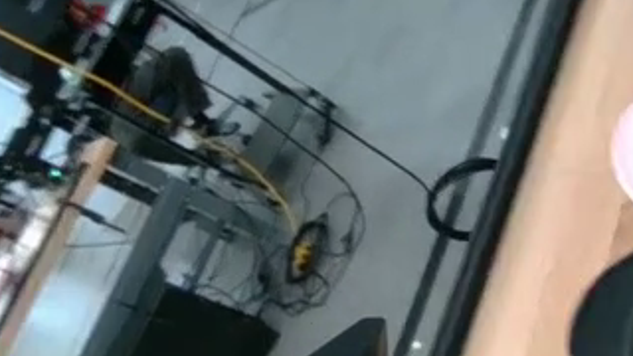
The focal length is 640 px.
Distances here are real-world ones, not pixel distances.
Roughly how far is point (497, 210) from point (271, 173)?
271.5 cm

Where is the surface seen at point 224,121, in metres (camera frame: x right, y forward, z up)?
(-0.422, 3.250, 0.265)

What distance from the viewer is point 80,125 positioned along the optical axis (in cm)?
273.2

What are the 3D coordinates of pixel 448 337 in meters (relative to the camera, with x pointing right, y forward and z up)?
(0.108, 0.511, -0.131)

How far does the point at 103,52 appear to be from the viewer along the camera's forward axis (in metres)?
2.729

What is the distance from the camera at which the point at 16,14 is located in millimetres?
2617

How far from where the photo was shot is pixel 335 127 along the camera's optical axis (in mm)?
2991

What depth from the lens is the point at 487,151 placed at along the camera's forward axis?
1.952 meters

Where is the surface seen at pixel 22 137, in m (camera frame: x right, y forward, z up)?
(-1.119, 2.770, 0.149)

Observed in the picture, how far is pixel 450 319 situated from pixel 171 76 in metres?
2.498

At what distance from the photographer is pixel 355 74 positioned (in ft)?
10.067

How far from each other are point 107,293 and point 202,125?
80.4 centimetres

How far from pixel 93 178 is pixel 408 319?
4.277 ft

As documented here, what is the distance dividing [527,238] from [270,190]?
256.3 centimetres

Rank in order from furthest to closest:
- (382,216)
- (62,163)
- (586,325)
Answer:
1. (62,163)
2. (382,216)
3. (586,325)

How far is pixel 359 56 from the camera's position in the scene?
312.5 cm

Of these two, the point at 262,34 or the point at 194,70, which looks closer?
the point at 194,70

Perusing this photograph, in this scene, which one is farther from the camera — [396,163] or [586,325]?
[396,163]

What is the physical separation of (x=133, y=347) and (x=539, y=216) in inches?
82.42

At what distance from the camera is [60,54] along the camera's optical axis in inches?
105.59

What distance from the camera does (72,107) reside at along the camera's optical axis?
105.95 inches

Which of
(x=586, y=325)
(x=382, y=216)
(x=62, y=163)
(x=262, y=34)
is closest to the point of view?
(x=586, y=325)

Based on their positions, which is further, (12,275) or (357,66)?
(357,66)
